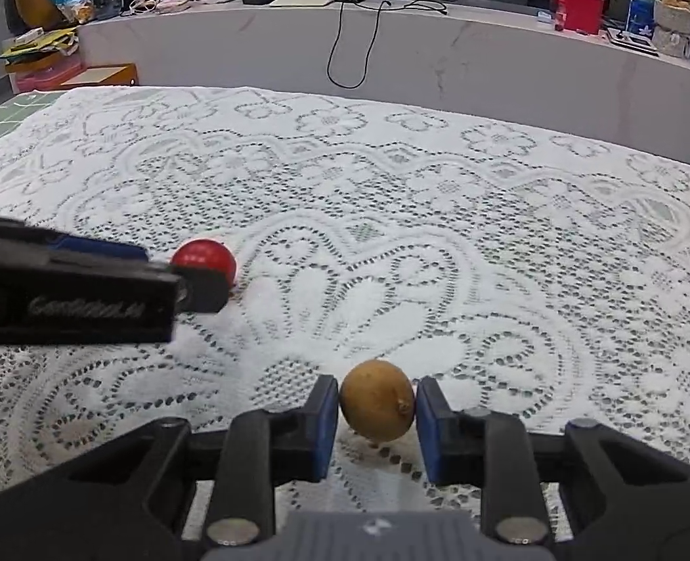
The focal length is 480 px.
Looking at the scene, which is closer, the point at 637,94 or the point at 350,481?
the point at 350,481

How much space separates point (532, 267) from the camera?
0.252 m

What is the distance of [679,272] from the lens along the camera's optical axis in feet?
0.804

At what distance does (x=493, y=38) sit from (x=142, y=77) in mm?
1327

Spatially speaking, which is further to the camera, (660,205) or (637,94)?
(637,94)

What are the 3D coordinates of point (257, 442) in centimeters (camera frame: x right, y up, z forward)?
(-1.6, -2.9, 8.6)

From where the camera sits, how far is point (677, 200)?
1.005 ft

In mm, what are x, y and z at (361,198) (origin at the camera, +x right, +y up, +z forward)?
(10, 51, 305)

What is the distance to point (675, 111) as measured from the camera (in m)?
1.146

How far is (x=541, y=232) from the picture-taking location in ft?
0.904

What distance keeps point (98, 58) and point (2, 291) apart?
2111 millimetres

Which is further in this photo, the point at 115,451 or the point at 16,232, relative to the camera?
the point at 16,232

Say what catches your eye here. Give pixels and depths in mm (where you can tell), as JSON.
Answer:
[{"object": "red fruit", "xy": [204, 260]}, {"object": "brown kiwi-like fruit", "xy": [377, 399], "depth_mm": 140}]

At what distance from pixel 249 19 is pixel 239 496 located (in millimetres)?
1654

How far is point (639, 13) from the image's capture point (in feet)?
3.899

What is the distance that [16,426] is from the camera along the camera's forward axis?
18.0 cm

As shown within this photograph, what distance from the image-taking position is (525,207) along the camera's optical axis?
297mm

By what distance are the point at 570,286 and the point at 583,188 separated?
113mm
